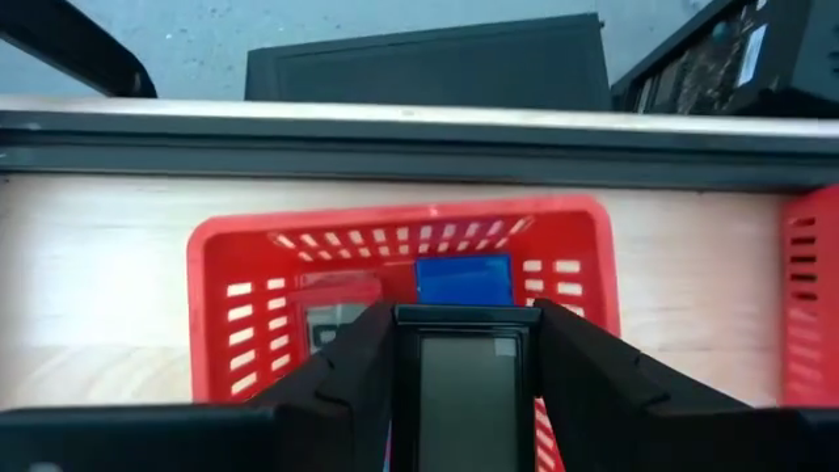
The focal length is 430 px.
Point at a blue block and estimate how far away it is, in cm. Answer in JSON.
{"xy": [462, 278], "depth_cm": 14.7}
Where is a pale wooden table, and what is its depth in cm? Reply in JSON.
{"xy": [91, 262], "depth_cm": 16.4}
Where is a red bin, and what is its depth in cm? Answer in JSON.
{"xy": [224, 295], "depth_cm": 12.0}
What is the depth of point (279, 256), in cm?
13.7
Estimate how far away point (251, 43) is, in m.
1.00
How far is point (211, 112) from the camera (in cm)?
15.5
